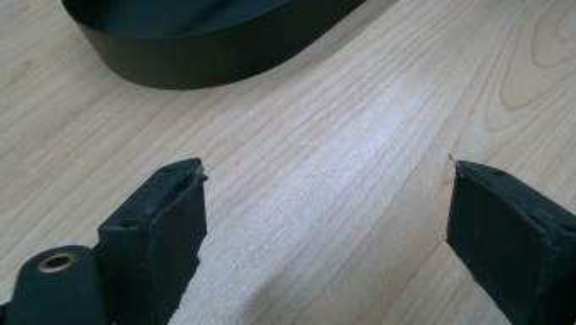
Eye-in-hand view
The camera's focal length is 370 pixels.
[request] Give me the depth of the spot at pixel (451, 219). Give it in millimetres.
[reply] It's about 94 mm away.
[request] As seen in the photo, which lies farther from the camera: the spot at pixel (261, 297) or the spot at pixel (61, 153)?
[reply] The spot at pixel (61, 153) is further away.
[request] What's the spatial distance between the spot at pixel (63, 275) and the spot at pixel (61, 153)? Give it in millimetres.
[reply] About 132 mm apart.
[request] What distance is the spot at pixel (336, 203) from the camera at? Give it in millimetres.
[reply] Approximately 137 mm.
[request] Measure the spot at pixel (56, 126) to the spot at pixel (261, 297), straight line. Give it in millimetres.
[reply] About 137 mm, straight-line.
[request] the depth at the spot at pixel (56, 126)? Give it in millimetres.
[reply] Roughly 182 mm.
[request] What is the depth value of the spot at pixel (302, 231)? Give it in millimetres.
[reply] Roughly 133 mm from the viewpoint.
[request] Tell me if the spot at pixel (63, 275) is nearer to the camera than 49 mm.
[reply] no
